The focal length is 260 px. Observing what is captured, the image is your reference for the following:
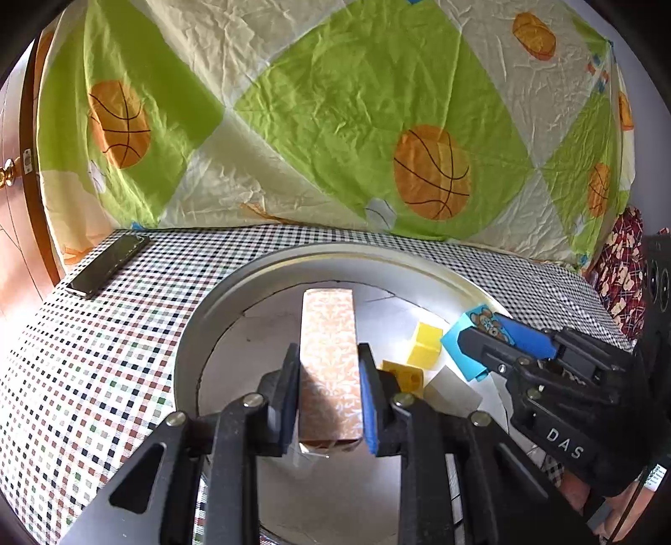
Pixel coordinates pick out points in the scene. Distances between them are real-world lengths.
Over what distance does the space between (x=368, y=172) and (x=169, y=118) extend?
0.321 metres

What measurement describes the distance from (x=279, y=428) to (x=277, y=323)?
17.4 centimetres

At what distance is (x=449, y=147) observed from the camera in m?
0.328

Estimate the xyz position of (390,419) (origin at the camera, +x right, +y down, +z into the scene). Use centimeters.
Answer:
(2.0, 4.3, 7.4)

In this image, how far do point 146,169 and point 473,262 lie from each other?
1.938ft

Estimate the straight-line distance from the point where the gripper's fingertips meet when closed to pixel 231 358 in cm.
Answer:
10.5

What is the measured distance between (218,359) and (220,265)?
0.169 meters

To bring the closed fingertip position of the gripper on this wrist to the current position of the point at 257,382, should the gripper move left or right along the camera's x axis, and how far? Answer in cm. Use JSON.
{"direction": "left", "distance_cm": 5.5}

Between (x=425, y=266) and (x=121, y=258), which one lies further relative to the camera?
(x=121, y=258)

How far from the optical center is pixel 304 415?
9.1 cm

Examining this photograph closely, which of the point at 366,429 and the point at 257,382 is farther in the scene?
the point at 257,382

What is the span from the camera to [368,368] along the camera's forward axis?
0.098 m

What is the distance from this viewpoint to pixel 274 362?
0.672ft

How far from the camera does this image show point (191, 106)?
266 millimetres

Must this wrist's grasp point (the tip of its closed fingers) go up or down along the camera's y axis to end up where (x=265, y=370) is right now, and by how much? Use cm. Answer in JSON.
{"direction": "down", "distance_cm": 3.3}

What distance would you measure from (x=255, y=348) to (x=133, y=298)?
0.179 metres

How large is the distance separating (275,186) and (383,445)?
38.5 centimetres

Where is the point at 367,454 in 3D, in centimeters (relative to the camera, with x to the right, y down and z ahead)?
(2.7, 11.6, 14.9)

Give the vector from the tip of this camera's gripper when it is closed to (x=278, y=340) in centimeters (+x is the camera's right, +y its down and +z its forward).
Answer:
(-4.4, 1.4, 9.5)

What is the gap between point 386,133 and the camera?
0.315 m

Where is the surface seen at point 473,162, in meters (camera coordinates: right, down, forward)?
(0.243, -0.208, 0.343)

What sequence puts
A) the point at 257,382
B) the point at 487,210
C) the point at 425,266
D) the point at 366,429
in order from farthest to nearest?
the point at 487,210 → the point at 425,266 → the point at 257,382 → the point at 366,429

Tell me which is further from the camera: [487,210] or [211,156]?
[487,210]

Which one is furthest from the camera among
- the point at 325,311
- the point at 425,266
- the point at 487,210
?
the point at 487,210

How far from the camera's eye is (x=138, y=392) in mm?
159

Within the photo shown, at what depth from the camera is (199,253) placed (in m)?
0.340

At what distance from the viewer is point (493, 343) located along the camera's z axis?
0.124m
